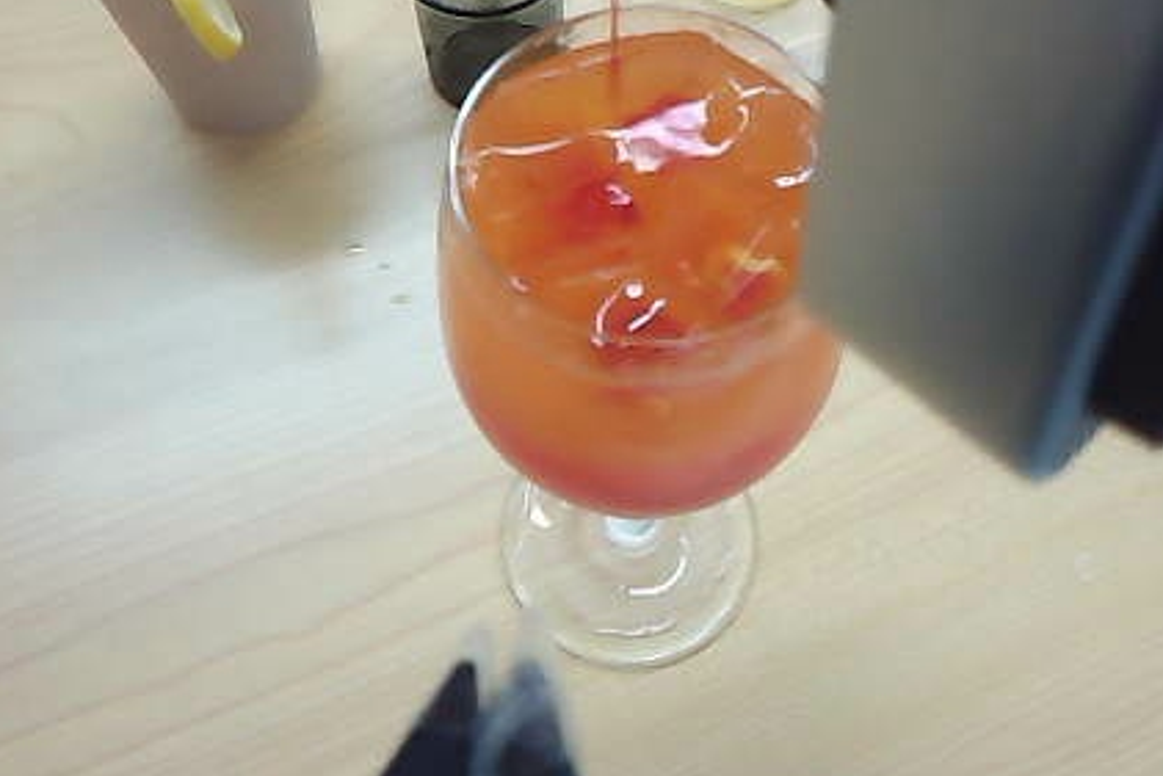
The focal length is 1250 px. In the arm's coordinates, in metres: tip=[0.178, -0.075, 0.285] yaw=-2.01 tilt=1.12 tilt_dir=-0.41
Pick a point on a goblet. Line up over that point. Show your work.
Goblet: pixel (633, 374)
Spot straight below the gripper: below the image
Gap right in the image ~ 0.009 m
Gap up in the image ~ 0.064 m
Image right, in the arm's axes = (cos(yaw), sin(yaw)) = (cos(-2.01), sin(-2.01)) = (-0.425, -0.905)
Image up, in the arm's axes = (-sin(yaw), cos(yaw)) = (0.905, -0.425)
Move = gap right * image right + gap up * image up = 0.009 * (-0.425, -0.905) + 0.064 * (0.905, -0.425) = (0.054, -0.035) m
New position = tip + move = (0.178, -0.075) + (0.054, -0.035) = (0.232, -0.110) m
Distance to move = sqrt(0.054**2 + (-0.035)**2) = 0.064 m
Lined up before moving (within 0.02 m)? 0.064 >= 0.02, so no
